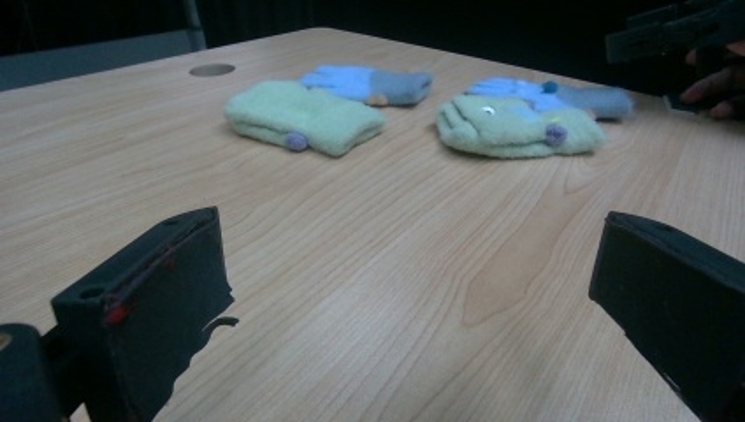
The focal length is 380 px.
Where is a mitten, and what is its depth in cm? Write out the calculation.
Position in the image: (296, 118)
Opposite edges: (233, 98), (369, 138)
Apparent size = √((369 − 233)² + (138 − 98)²) = 142 px
True size ≈ 11.0 cm
Distance from the camera = focal length × true size / apparent size = 380 × 11.0 / 142 = 29.4 cm
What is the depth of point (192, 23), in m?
1.562
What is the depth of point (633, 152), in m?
0.285
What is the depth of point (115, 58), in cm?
143.8
